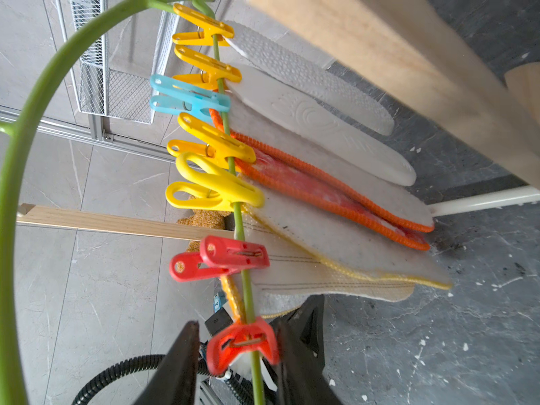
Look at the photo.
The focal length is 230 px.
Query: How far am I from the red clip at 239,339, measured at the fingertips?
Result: About 0.4 inches.
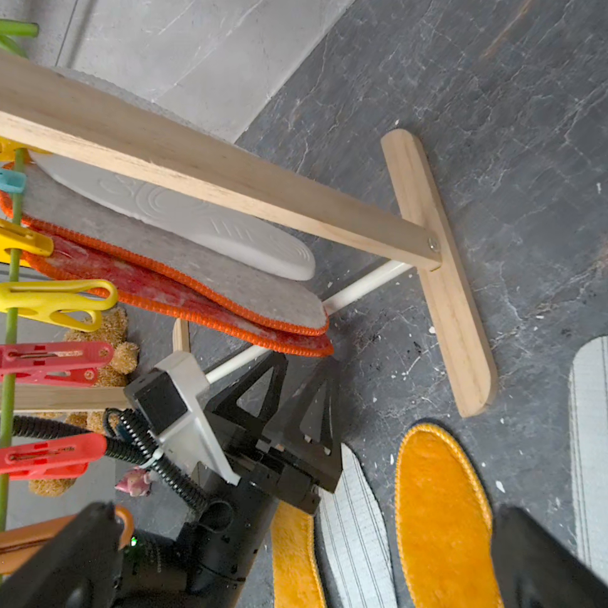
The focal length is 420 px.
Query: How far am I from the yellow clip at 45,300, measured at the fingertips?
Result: About 7.4 inches.
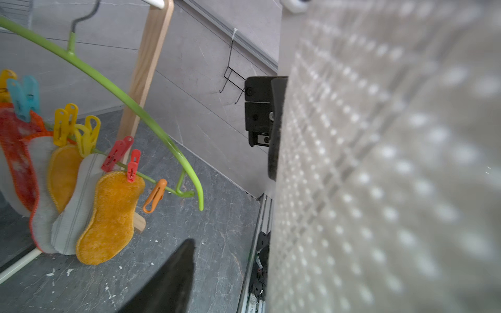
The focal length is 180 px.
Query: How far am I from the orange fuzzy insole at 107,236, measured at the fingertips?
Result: About 13.6 inches.
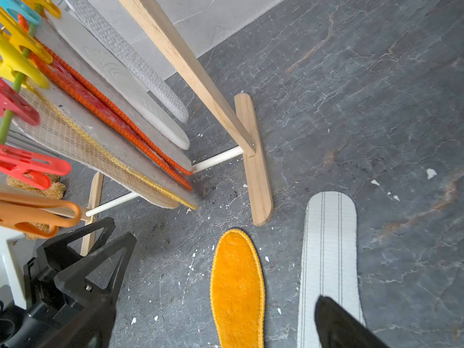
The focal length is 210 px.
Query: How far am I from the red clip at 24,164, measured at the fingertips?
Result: About 5.9 inches.
